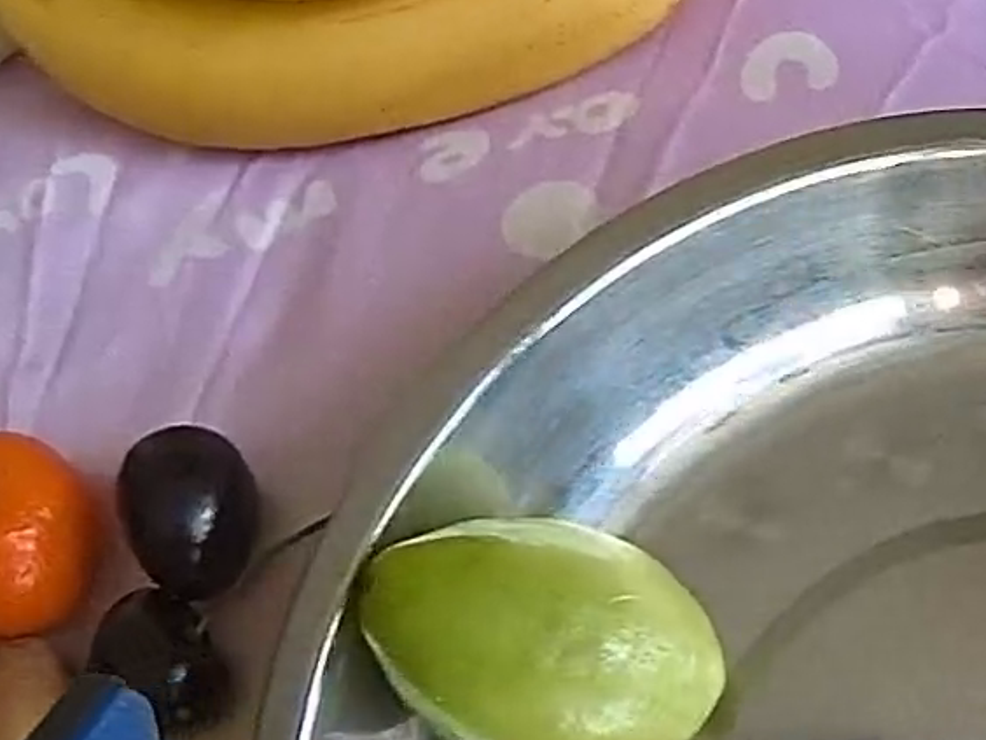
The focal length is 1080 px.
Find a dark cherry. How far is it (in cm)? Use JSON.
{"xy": [151, 639], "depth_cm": 17.7}
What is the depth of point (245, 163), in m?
0.24
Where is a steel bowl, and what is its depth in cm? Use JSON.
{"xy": [918, 387], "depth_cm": 18.9}
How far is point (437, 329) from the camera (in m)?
0.21
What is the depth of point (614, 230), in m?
0.17
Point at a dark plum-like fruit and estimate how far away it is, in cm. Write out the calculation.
Location: (189, 506)
Edge pixels: (163, 428), (219, 596)
Size in pixels = √((219 - 163)² + (596 - 428)²) = 177 px
Actual size ≈ 3.2 cm
Distance = focal length · actual size / size in pixels = 1080 · 3.2 / 177 = 19.5 cm
